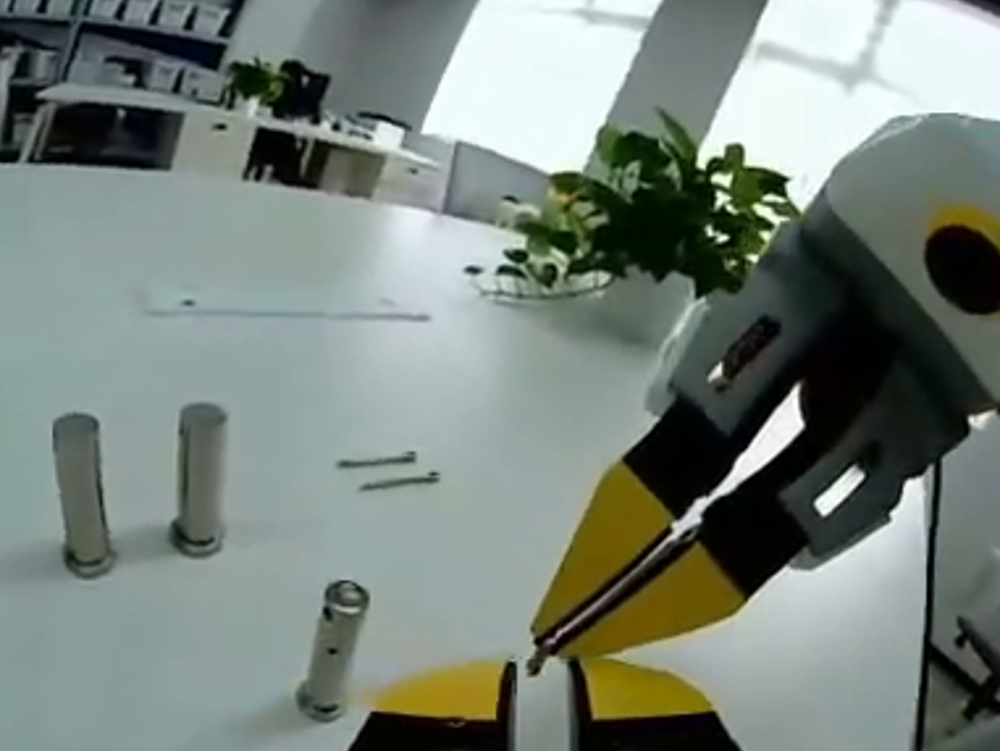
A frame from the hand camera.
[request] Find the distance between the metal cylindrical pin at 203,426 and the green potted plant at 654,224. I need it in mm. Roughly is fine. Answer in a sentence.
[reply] The estimated distance from the green potted plant at 654,224 to the metal cylindrical pin at 203,426 is 719 millimetres.
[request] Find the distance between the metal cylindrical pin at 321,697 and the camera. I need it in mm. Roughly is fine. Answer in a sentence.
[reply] The metal cylindrical pin at 321,697 appears at a camera distance of 165 millimetres.
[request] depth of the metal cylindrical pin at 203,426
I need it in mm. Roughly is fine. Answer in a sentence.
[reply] From the look of it, the metal cylindrical pin at 203,426 is 182 millimetres from the camera.
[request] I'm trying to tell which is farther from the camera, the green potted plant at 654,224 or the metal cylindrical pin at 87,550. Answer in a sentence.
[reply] For the green potted plant at 654,224 versus the metal cylindrical pin at 87,550, the deeper object is the green potted plant.
